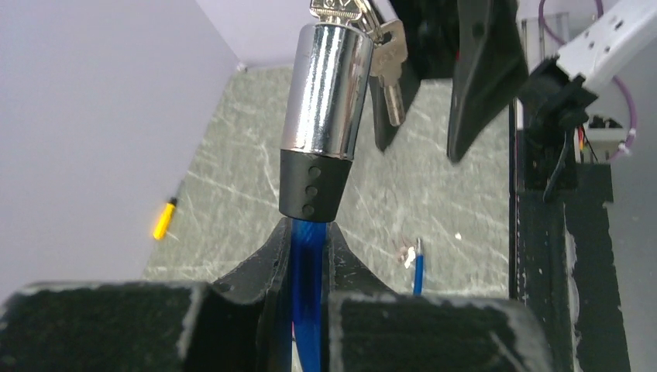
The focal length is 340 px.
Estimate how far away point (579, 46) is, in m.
0.424
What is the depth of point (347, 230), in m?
0.606
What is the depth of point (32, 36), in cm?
52.3
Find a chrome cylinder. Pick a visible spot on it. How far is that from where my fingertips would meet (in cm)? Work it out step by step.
Where the fingertips would meet: pixel (313, 227), depth ≈ 14.9 cm
Chrome cylinder: pixel (334, 48), depth ≈ 9.9 cm
Forward = object depth − fingertip depth = 9.9 − 14.9 = -5.0 cm
Right of the fingertips ≈ 0.8 cm
Down from the fingertips ≈ -5.9 cm
Total distance = √(forward² + right² + down²) = √((-5.0)² + 0.8² + (-5.9)²) = 7.8 cm
